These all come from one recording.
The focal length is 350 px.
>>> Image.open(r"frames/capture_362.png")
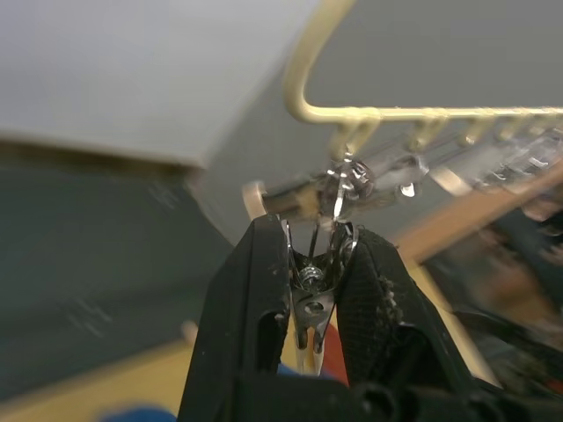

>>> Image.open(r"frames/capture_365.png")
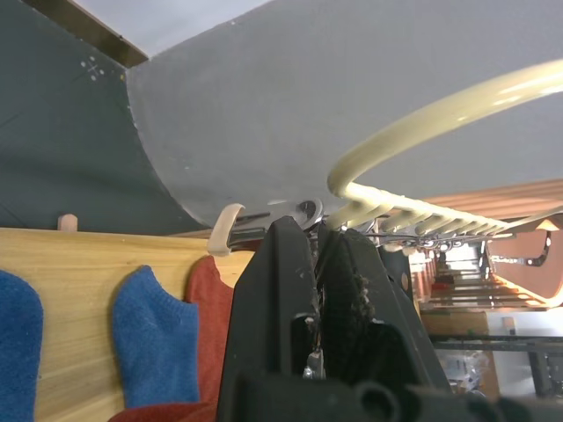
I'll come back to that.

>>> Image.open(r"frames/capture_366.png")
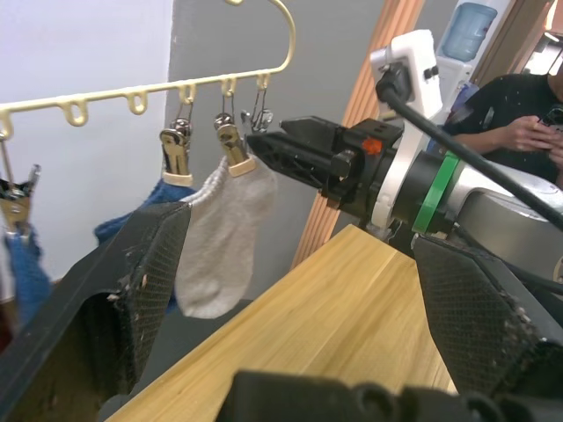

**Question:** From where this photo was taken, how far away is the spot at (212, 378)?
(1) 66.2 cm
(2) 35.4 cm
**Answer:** 2

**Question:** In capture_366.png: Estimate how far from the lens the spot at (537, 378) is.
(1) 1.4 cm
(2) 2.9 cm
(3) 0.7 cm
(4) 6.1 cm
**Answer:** 4

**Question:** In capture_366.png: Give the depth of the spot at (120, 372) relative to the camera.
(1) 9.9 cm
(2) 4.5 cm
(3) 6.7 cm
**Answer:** 3

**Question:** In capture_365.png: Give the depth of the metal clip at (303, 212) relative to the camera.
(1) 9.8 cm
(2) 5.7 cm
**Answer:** 1

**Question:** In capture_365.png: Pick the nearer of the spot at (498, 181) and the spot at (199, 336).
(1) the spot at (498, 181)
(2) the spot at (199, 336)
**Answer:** 2

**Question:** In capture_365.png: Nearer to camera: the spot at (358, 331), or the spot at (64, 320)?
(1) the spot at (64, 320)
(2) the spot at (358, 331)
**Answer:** 2

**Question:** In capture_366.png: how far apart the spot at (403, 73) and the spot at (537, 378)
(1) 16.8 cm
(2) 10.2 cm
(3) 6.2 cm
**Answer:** 1

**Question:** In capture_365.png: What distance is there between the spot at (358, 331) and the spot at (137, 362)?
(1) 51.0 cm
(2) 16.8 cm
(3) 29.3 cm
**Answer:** 3

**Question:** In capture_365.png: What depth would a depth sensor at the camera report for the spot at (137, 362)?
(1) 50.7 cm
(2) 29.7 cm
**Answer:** 2

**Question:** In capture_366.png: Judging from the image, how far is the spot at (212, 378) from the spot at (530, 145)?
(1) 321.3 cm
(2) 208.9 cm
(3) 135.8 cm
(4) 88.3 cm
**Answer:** 4

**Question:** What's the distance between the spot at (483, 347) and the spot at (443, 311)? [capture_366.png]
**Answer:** 1.6 cm

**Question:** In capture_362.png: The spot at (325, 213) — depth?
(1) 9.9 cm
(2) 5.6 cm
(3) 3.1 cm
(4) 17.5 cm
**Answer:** 1

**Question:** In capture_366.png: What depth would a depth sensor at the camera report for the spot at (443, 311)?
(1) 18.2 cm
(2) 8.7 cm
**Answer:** 2

